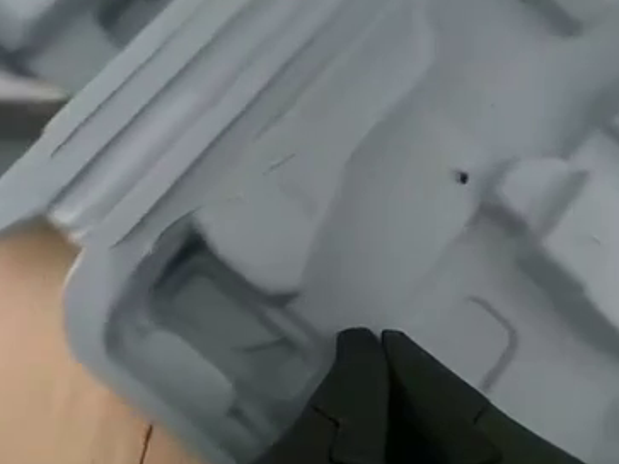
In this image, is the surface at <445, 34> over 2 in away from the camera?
Yes
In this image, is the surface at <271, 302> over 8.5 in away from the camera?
No
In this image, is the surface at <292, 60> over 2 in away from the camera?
Yes
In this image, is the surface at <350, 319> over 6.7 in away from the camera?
No
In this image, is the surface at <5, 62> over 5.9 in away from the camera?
No
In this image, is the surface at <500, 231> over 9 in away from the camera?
No
